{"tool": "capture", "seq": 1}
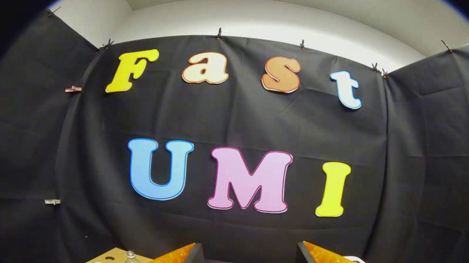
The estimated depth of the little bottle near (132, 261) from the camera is 389 millimeters.
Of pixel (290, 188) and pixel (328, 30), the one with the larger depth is pixel (328, 30).
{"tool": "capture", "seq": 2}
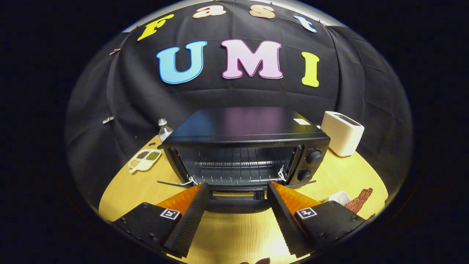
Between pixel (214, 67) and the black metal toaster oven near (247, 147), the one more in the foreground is the black metal toaster oven near (247, 147).
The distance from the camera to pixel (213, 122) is 258 millimeters.
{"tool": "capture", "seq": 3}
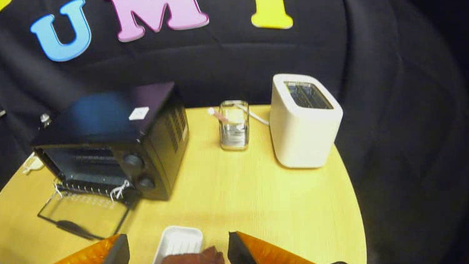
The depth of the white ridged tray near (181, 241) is 286 millimeters.
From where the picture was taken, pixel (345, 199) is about 364 millimeters away.
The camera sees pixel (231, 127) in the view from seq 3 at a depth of 511 millimeters.
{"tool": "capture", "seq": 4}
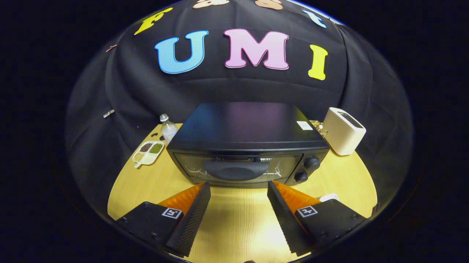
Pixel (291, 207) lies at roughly 79 millimeters from the camera.
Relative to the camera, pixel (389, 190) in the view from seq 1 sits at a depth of 733 millimeters.
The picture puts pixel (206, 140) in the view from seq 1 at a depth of 844 millimeters.
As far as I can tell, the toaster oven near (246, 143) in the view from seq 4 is 199 millimeters from the camera.
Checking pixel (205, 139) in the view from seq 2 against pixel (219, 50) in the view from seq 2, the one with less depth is pixel (205, 139) in the view from seq 2.
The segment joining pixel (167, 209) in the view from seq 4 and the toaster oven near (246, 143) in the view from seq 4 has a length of 161 millimeters.
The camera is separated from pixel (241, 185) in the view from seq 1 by 782 millimeters.
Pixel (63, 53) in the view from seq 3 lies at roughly 598 millimeters from the camera.
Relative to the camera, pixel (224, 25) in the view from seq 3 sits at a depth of 628 millimeters.
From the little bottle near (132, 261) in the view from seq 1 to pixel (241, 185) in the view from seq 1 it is 551 millimeters.
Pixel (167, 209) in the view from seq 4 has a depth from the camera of 63 millimeters.
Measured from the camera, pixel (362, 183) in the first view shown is 771 millimeters away.
